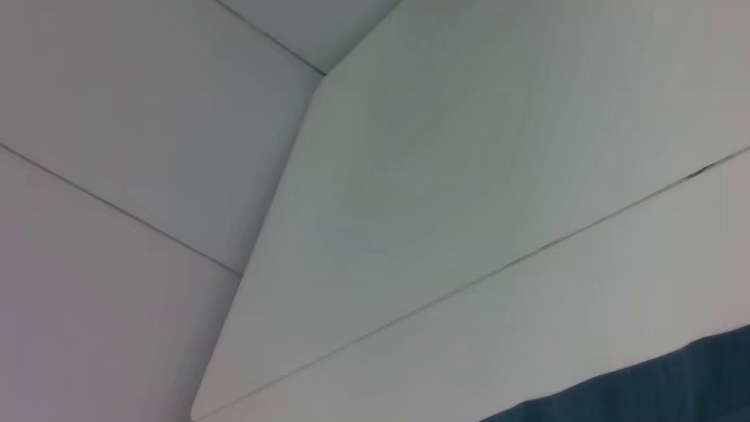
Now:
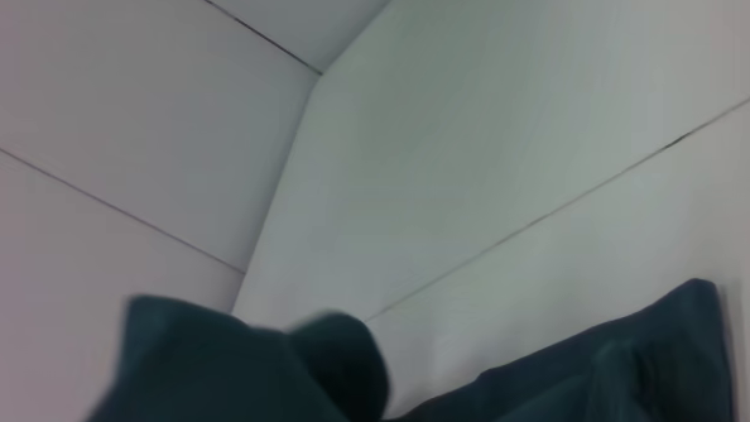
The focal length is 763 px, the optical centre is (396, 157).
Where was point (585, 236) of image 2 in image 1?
[601, 265]
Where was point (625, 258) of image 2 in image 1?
[645, 291]
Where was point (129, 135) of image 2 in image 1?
[128, 132]
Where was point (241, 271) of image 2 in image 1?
[238, 272]
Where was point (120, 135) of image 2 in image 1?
[119, 132]
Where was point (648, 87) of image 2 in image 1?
[670, 113]
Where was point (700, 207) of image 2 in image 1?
[726, 244]
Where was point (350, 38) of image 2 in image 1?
[355, 40]
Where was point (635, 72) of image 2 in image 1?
[657, 96]
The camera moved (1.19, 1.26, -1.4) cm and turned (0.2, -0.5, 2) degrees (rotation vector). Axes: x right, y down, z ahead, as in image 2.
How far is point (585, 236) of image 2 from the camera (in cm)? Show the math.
In image 1: (601, 265)
Lens distortion: small
With the camera's turn undone = (601, 265) rotated by (-0.2, 0.5, -2) degrees = (612, 261)
Disparity in x = 612 - 585 = 27 px
Pixels from centre = 612 - 396 = 216 px
Depth = (focal length × move right - pixels from centre × move ahead) / disparity = (763 × 1.19 - 216 × (-1.4)) / 27 = (907.97 - (-302.4)) / 27 = 1210.37 / 27 = 44.8 cm
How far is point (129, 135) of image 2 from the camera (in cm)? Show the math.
In image 1: (128, 132)
Lens distortion: small
With the camera's turn undone = (128, 132) rotated by (-0.2, 0.5, -2) degrees = (135, 144)
Disparity in y = 144 - 135 = 9 px, too small to triangulate
Depth ≈ 104.5 cm
